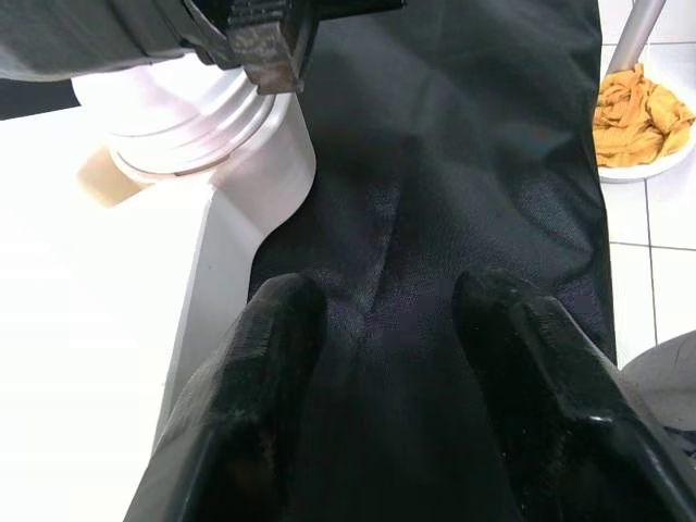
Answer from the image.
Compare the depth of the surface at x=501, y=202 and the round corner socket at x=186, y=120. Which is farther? The surface at x=501, y=202.
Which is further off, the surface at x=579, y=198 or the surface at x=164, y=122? The surface at x=579, y=198.
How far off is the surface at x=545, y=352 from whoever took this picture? 0.064 m.
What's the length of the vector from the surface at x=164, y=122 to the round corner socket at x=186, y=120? 0.005 m.
